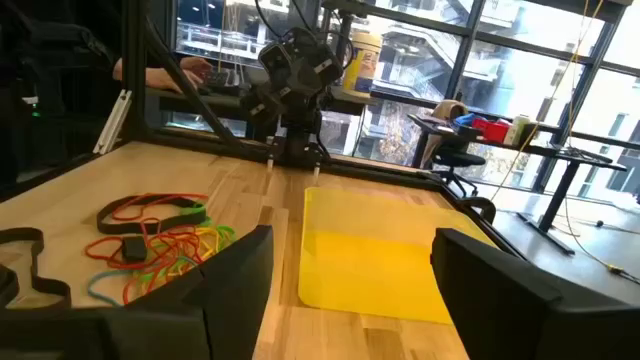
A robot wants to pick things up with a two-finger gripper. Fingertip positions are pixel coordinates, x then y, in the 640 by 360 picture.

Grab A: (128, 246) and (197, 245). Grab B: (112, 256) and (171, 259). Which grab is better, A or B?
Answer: B

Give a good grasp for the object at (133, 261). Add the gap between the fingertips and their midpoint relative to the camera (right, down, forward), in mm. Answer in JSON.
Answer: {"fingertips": [[109, 261], [180, 254]], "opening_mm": 68, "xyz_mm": [-195, 83, 350]}

